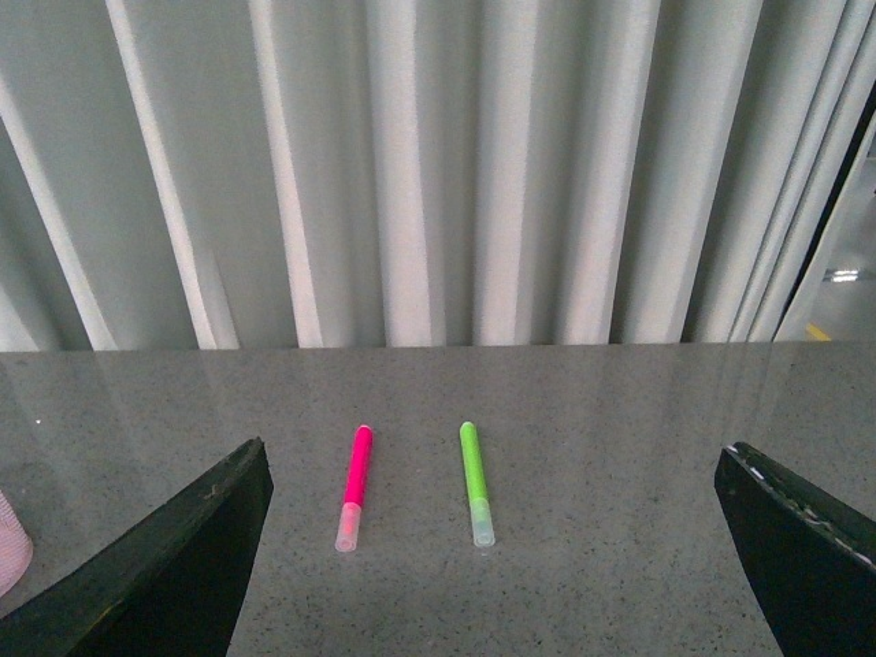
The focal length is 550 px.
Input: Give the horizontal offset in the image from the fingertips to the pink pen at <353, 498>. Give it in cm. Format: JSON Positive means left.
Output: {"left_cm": 7.7}
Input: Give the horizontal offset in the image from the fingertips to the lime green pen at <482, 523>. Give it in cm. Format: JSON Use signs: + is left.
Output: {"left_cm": -2.5}
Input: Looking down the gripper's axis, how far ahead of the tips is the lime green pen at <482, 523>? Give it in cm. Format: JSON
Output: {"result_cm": 21.5}
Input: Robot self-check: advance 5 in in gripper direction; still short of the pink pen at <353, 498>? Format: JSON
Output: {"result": true}
